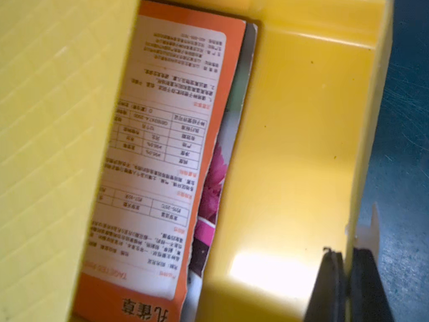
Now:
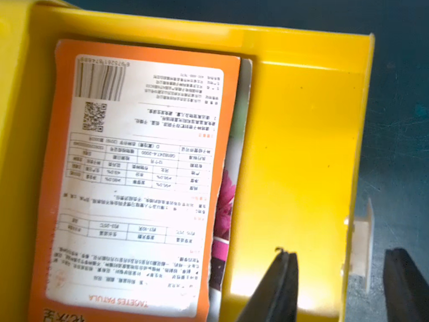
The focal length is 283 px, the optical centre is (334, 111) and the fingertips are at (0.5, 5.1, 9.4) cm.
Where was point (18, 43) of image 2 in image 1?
[131, 7]
